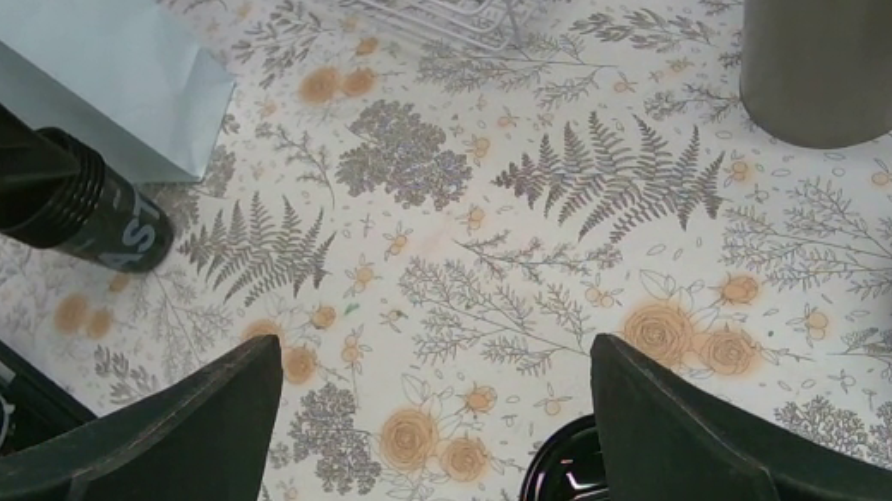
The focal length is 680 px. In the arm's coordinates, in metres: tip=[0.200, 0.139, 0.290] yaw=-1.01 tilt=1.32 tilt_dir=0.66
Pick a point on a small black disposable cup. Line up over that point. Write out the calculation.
Small black disposable cup: at (90, 215)
Spot straight below the gripper: (584, 466)
Error right in the picture ≈ -0.345 m
Error up in the picture ≈ 0.193 m
Picture right, in the arm's axes = (cos(yaw), sin(yaw)) = (cos(-1.01), sin(-1.01)) = (0.532, -0.847)
Picture up, in the arm's axes = (-sin(yaw), cos(yaw)) = (0.847, 0.532)
Move = error right × picture right + error up × picture up = -0.345 × (0.532, -0.847) + 0.193 × (0.847, 0.532) = (-0.020, 0.395) m
New position = tip + move = (0.200, 0.139) + (-0.020, 0.395) = (0.180, 0.534) m
Distance to move = √((-0.020)² + 0.395²) = 0.396 m
Lined up already (within 0.02 m)? 0.396 ≥ 0.02, so no
